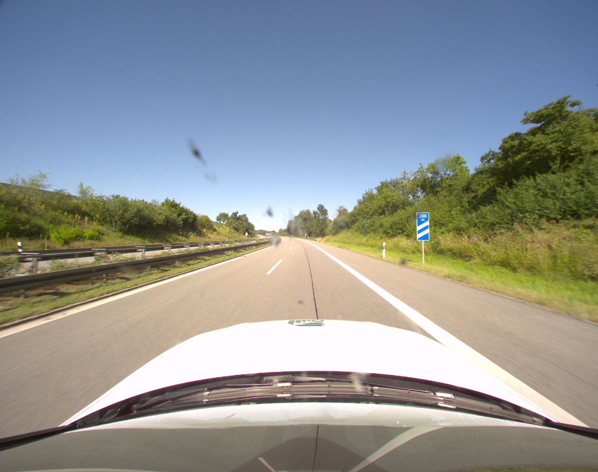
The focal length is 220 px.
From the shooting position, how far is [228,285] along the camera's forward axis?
7179mm

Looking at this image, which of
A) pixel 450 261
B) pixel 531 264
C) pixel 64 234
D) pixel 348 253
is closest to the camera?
pixel 531 264

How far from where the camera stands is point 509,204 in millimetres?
10511

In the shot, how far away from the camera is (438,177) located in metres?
26.6

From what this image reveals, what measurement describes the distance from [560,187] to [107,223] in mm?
41631

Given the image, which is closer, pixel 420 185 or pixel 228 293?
pixel 228 293

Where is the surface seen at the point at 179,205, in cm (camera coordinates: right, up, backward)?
(-2627, 616, -4762)

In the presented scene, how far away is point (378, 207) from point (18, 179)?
156 feet

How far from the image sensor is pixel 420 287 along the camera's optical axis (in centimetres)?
630

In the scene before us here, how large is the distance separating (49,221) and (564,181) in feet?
124

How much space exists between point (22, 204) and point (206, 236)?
115ft

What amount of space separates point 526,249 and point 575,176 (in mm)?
4285

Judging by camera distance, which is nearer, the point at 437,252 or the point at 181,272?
the point at 181,272

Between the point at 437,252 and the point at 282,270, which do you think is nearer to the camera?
the point at 282,270

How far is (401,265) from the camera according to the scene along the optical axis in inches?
426

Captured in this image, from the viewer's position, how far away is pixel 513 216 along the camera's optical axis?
424 inches

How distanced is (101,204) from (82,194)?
224 cm

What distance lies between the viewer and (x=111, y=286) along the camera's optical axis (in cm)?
658

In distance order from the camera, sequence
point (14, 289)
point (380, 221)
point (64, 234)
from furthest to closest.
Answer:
point (380, 221) → point (64, 234) → point (14, 289)

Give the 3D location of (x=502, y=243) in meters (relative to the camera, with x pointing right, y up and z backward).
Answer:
(8.59, -0.38, -9.66)

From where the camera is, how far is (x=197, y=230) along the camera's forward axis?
2235 inches

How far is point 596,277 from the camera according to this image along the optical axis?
258 inches

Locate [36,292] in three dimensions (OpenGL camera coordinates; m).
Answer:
(-6.39, -1.37, -5.36)
